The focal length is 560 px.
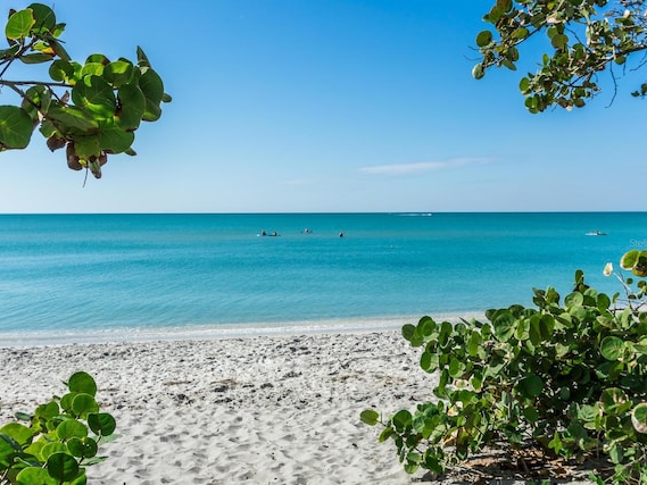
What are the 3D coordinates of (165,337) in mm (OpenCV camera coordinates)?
(-3777, 2283, 13210)

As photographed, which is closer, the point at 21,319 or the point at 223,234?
the point at 21,319

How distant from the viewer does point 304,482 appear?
14.3 ft

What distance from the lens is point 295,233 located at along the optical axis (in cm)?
7681

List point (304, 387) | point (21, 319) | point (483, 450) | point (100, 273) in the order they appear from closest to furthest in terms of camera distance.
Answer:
point (483, 450)
point (304, 387)
point (21, 319)
point (100, 273)

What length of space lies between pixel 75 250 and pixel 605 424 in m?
52.6

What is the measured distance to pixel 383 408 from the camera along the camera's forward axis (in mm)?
6646

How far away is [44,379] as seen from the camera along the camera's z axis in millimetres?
8874

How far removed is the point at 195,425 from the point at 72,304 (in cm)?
1437

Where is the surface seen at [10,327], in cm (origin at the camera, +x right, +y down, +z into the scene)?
(-822, 224, 1445)

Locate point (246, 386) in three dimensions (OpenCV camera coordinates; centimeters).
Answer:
(-111, 207, 797)

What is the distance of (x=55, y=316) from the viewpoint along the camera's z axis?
52.8ft

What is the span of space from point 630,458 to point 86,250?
2063 inches

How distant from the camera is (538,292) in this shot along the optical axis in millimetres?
3276

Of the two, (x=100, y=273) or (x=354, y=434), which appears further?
(x=100, y=273)

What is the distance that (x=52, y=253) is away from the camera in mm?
45651

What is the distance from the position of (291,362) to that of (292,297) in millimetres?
10967

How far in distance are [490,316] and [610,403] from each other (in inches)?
28.9

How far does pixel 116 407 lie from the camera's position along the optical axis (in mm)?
6910

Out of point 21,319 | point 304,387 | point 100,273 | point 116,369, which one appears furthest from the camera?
point 100,273

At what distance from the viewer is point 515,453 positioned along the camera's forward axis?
3905mm

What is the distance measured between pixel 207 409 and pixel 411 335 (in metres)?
4.13
